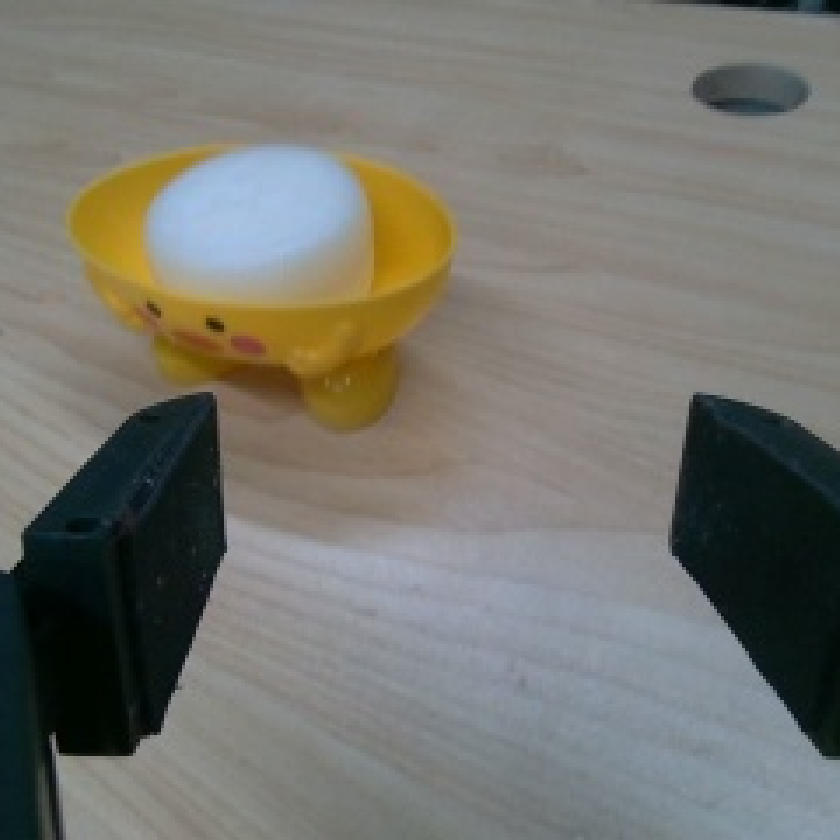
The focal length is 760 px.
The distance between the lens and the white ball at (257, 218) is 206 mm.
Edge to edge, the white ball at (257, 218) spans 63 mm.
The shallow yellow dish at (320, 341) appears at a camera distance of 202 mm.
The estimated distance from the white ball at (257, 218) to the shallow yellow dish at (320, 341) is 38 mm.
